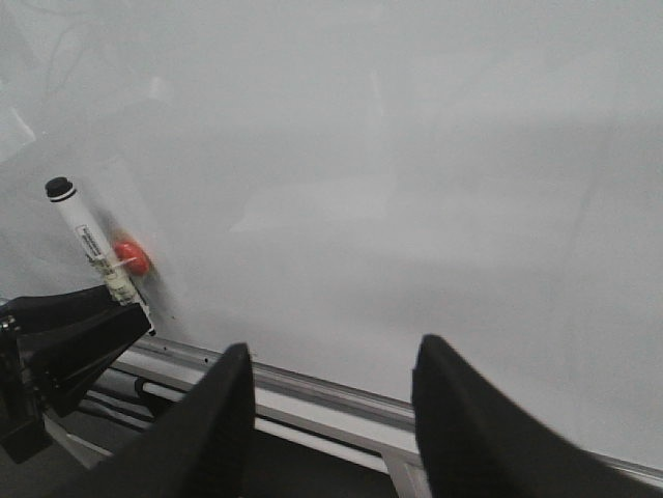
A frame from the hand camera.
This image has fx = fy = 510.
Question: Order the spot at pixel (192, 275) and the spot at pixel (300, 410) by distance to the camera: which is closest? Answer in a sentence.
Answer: I'd say the spot at pixel (192, 275).

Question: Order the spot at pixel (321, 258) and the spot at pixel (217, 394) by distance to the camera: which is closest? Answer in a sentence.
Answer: I'd say the spot at pixel (217, 394).

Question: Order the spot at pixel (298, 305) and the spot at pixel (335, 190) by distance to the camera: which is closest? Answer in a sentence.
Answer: I'd say the spot at pixel (335, 190).

